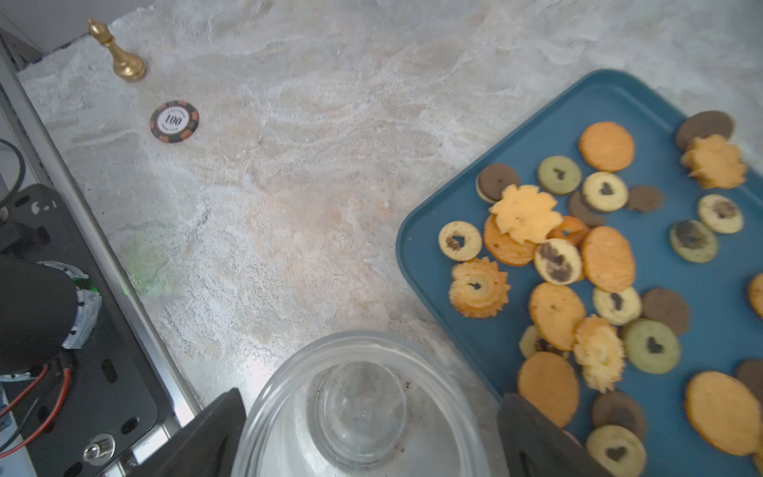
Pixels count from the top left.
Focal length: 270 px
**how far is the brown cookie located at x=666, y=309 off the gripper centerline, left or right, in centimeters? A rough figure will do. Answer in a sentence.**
The off-center distance of the brown cookie located at x=666, y=309 from the gripper centerline is 21 cm right.

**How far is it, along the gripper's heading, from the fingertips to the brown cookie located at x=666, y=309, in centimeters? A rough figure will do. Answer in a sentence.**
Looking down the gripper's axis, the fingertips are behind the brown cookie located at x=666, y=309 by 9 cm.

